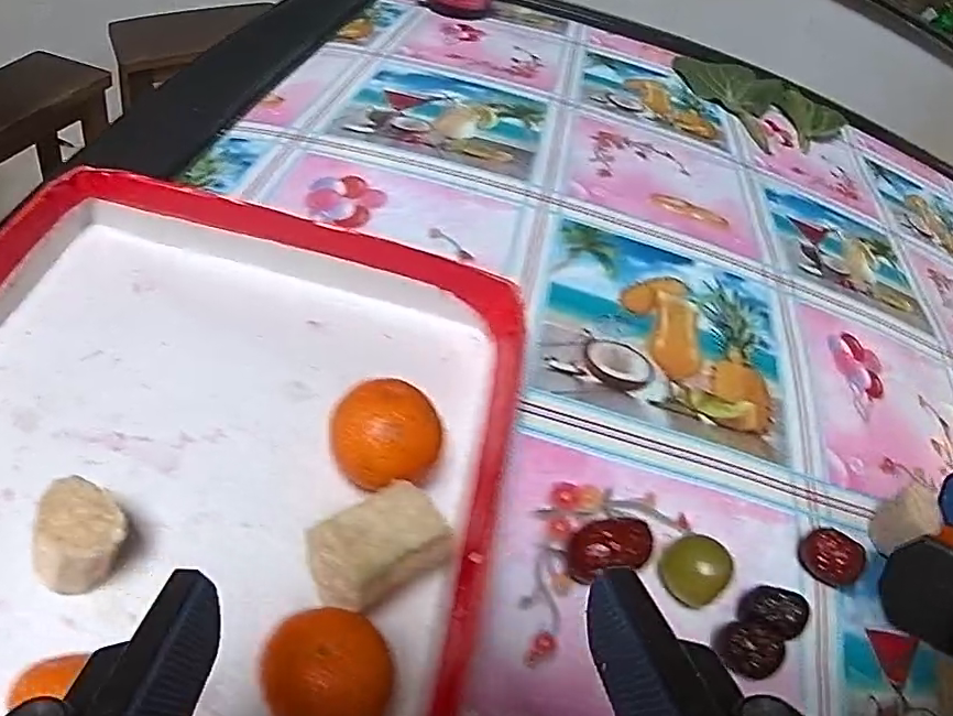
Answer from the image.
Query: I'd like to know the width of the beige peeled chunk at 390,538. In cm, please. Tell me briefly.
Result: Measured across, the beige peeled chunk at 390,538 comes to 2.6 centimetres.
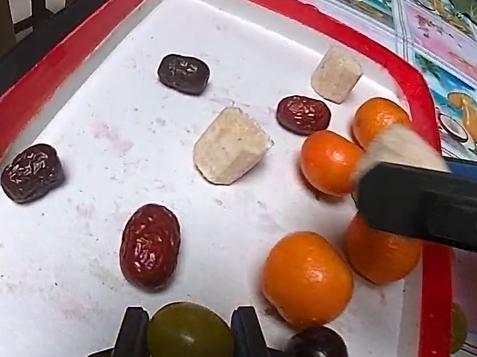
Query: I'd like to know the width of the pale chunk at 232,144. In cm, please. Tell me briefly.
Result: Measured across, the pale chunk at 232,144 comes to 3.3 centimetres.
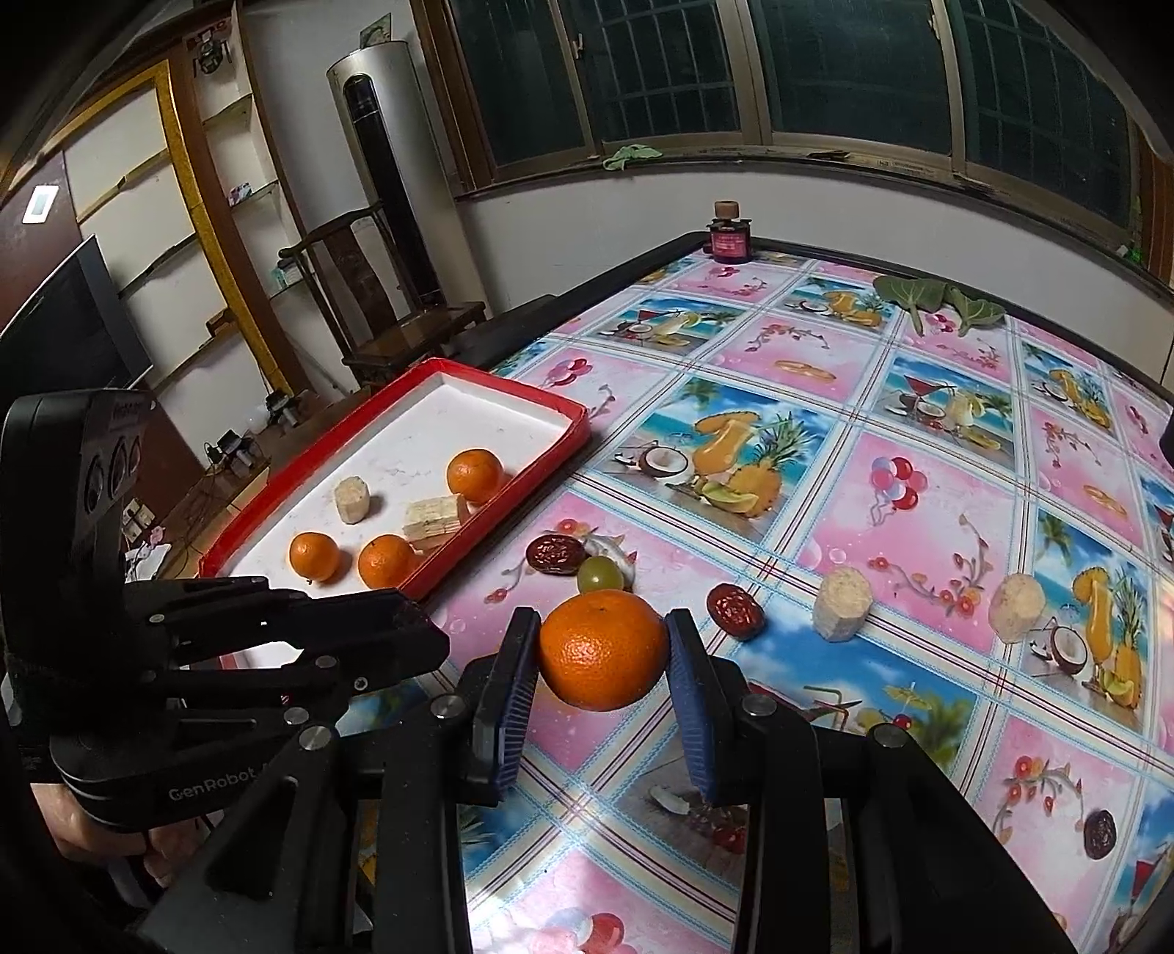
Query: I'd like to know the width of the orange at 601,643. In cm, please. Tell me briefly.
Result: Measured across, the orange at 601,643 comes to 3.2 centimetres.
